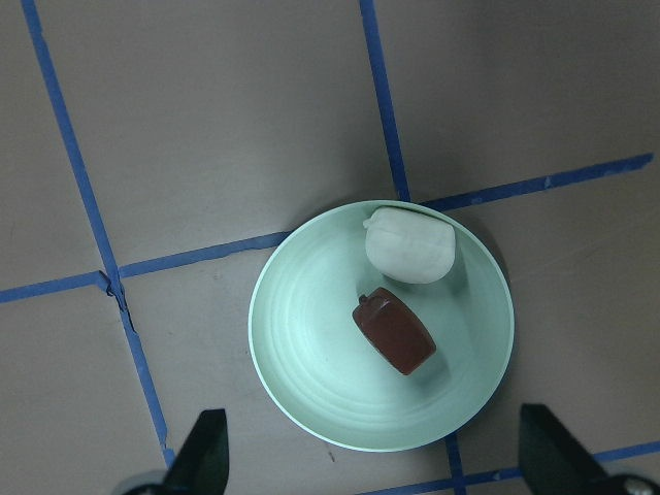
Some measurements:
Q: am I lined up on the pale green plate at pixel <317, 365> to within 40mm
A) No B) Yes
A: A
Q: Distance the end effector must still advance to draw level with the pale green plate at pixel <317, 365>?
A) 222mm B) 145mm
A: A
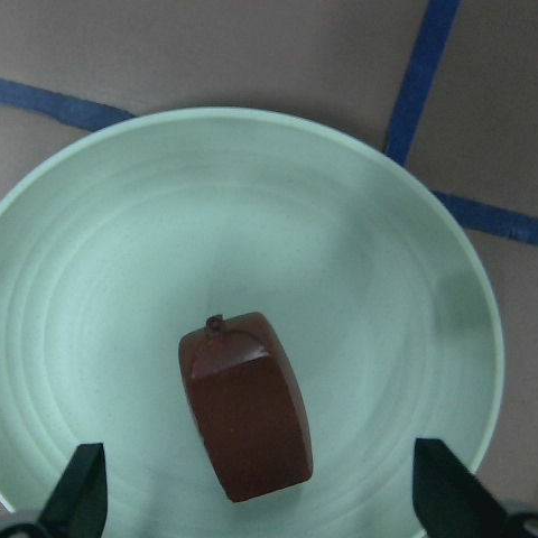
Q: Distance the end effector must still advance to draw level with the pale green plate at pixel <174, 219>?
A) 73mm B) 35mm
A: B
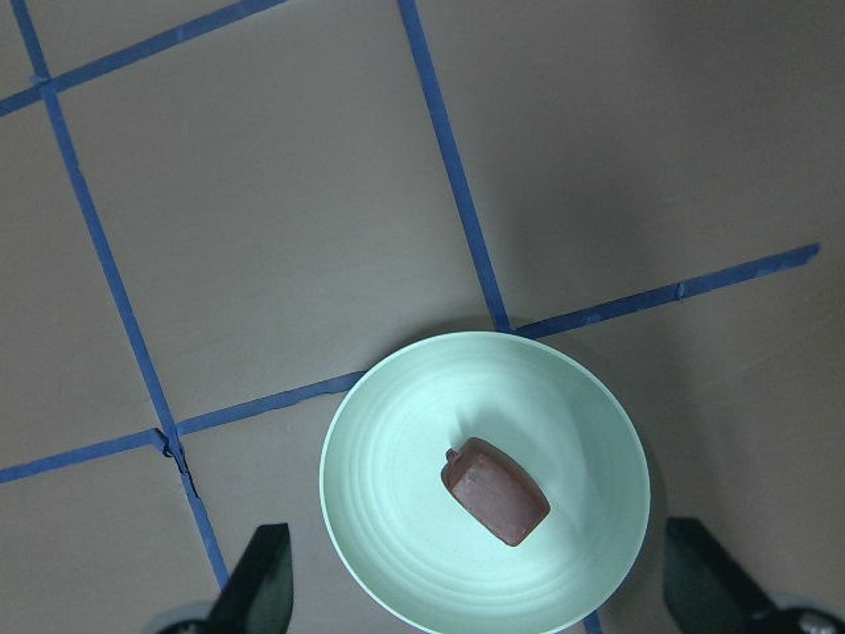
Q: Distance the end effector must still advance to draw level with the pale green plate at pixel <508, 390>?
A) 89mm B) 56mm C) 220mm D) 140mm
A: C
